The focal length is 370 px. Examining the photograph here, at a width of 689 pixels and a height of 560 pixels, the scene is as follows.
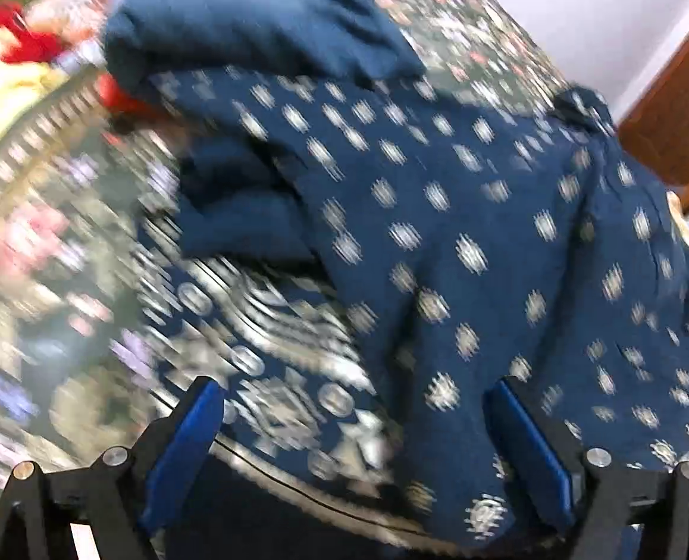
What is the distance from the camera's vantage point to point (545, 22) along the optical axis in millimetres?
1216

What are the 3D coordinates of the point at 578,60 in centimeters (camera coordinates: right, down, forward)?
(122.9, -117.6, 138.6)

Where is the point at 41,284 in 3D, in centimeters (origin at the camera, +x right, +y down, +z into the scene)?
(-14.5, 0.2, 13.1)

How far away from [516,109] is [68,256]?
377 mm

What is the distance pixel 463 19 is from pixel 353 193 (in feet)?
1.54

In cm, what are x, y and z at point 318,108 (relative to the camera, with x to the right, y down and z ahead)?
(-1.6, -10.2, 20.0)

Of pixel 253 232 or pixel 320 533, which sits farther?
pixel 253 232

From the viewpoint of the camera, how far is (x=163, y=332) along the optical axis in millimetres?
163

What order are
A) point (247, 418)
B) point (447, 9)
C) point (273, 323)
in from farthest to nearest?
point (447, 9), point (273, 323), point (247, 418)

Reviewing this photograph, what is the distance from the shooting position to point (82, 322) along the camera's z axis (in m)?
0.14

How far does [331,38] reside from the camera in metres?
0.22

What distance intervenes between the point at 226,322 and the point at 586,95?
36.6 cm

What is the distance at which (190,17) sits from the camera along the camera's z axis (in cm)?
17.7

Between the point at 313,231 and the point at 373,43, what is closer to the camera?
the point at 313,231

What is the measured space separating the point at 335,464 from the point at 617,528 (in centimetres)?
11.4

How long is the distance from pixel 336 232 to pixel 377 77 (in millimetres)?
141

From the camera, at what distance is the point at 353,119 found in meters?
0.20

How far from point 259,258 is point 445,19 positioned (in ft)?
1.33

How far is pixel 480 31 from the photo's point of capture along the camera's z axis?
1.207 ft

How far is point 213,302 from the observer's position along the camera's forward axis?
0.592 ft

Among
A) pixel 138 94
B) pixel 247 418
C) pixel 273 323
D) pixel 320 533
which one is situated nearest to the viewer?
pixel 320 533

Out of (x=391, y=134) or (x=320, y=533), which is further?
(x=391, y=134)

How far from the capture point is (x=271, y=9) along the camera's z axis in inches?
7.97
